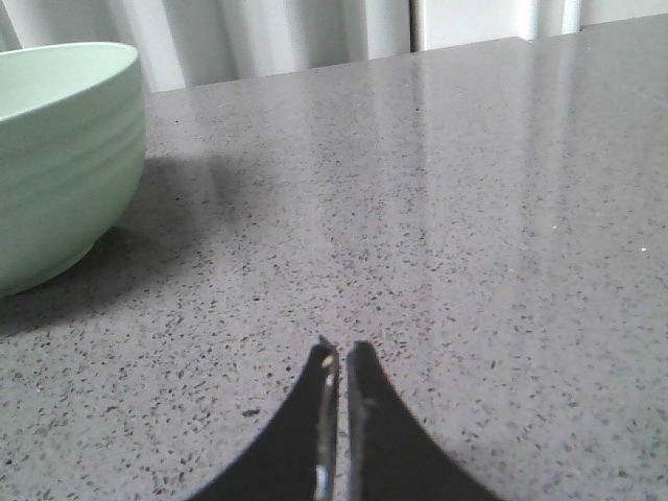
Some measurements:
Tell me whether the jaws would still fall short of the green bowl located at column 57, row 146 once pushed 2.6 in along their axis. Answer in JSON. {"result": true}
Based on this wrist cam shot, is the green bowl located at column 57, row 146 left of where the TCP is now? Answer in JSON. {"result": true}
